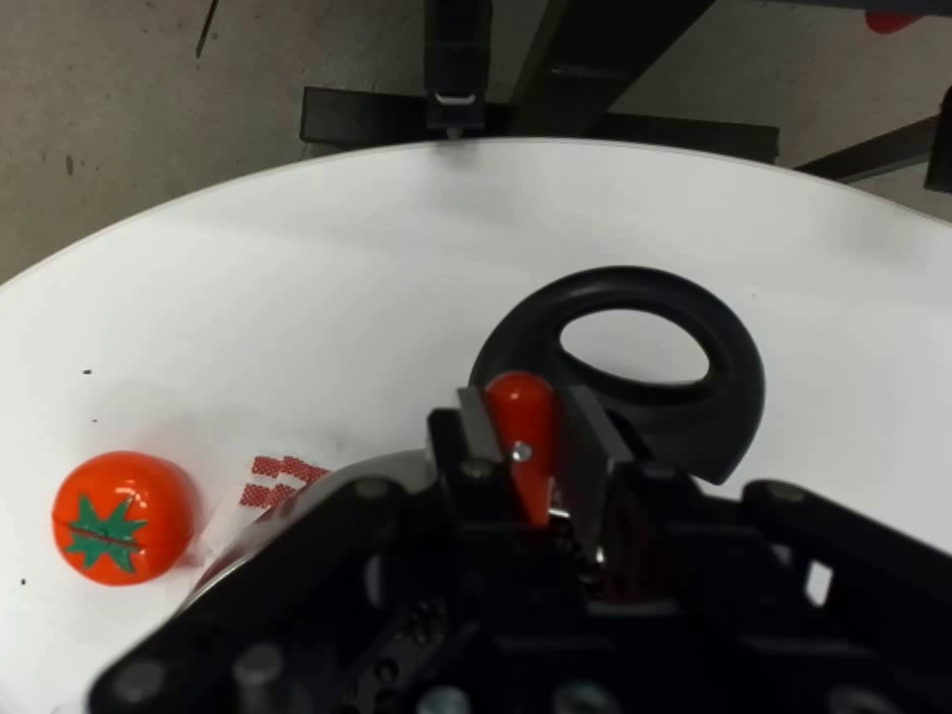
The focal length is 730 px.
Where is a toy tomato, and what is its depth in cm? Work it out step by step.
Pixel: (124, 504)
Edge pixels: (53, 518), (192, 518)
Size in pixels = 192 - 53 = 139 px
True size ≈ 5.7 cm
Distance = focal length × true size / size in pixels = 730 × 5.7 / 139 = 29.9 cm
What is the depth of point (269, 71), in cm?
103.2
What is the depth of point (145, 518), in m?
0.306
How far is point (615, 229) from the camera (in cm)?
31.1
